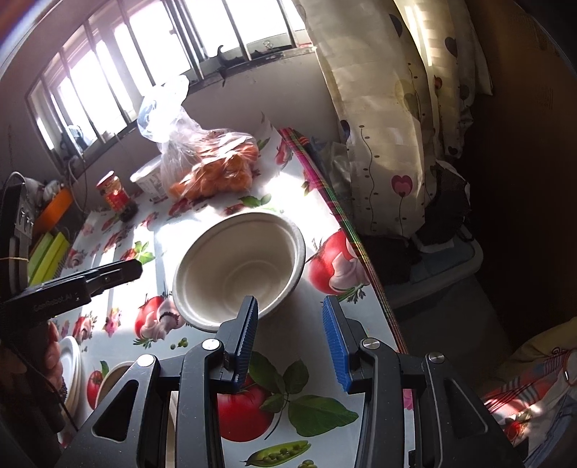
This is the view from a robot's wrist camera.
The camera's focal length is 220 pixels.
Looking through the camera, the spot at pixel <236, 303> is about 22.0 centimeters away.
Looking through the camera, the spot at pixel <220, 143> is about 38.6 centimeters away.
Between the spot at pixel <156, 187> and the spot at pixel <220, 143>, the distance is 20.6 centimeters.
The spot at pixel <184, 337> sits 20.9 centimeters from the camera.
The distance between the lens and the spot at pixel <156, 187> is 45.4 centimeters.
